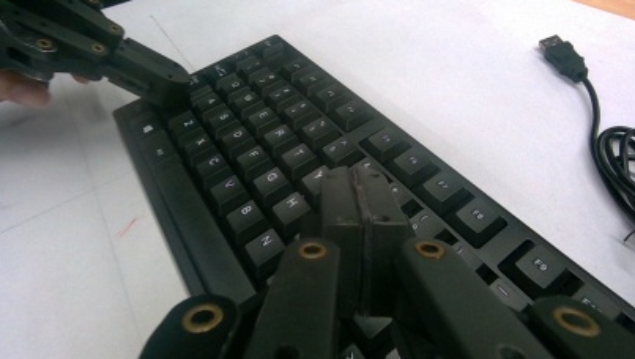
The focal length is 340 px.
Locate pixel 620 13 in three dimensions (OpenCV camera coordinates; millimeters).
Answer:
(240, -132, 268)

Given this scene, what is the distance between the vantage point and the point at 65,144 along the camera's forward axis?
0.224 meters

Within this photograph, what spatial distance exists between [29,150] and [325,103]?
0.198 m

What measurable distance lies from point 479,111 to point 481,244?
0.342 feet

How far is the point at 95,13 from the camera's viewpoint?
0.603 ft

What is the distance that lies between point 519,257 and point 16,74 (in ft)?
0.832

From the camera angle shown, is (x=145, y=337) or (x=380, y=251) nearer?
(x=380, y=251)

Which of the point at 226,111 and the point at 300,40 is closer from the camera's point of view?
the point at 226,111

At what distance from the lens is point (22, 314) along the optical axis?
0.509ft

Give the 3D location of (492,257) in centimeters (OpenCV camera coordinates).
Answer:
(6.9, 3.1, 13.4)

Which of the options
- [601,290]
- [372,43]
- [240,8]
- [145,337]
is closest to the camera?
[601,290]

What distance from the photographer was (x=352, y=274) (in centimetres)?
8.1

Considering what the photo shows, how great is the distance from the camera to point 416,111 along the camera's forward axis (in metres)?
0.214

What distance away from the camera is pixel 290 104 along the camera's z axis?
19.9cm

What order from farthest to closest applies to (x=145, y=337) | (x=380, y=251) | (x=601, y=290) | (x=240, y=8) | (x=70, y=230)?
(x=240, y=8), (x=70, y=230), (x=145, y=337), (x=601, y=290), (x=380, y=251)

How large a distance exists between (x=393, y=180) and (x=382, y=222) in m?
0.085

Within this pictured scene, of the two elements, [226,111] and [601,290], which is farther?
[226,111]

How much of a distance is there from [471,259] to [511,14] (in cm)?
24.1

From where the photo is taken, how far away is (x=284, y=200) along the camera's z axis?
0.157 metres

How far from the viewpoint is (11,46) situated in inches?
5.96

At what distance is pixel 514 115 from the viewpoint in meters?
0.206

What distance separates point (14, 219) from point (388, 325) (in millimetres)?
207

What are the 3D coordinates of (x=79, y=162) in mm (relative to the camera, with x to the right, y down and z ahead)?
(-148, -10, 212)
